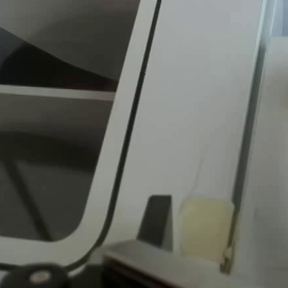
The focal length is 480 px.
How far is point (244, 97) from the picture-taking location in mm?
210

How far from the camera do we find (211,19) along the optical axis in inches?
9.74

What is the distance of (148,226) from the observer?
132 mm

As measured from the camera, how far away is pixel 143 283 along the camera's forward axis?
10.2 centimetres

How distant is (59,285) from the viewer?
10.2 cm
